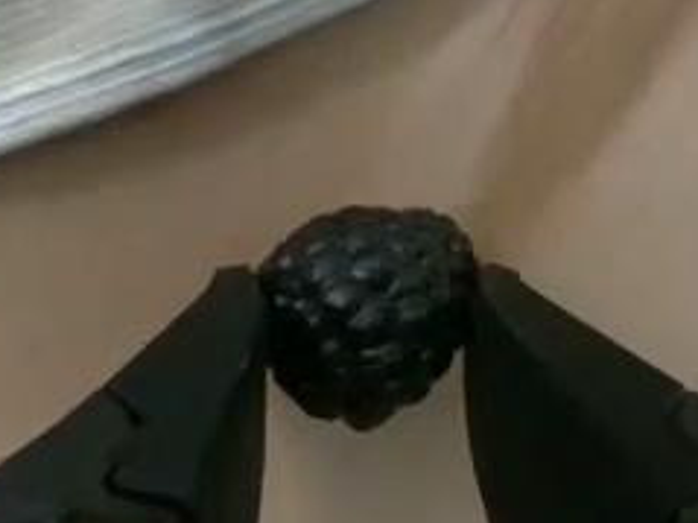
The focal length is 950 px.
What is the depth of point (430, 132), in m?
0.118
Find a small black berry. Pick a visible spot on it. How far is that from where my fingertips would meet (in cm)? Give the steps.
Where the fingertips would meet: at (379, 320), depth ≈ 11.0 cm
Small black berry: at (369, 314), depth ≈ 9.7 cm
Forward = object depth - fingertip depth = 9.7 - 11.0 = -1.3 cm
Right of the fingertips ≈ -0.2 cm
Down from the fingertips ≈ -0.3 cm
Distance = sqrt(forward^2 + right^2 + down^2) = sqrt((-1.3)^2 + (-0.2)^2 + (-0.3)^2) = 1.3 cm
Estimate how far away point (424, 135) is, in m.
0.118
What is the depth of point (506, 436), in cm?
8.7
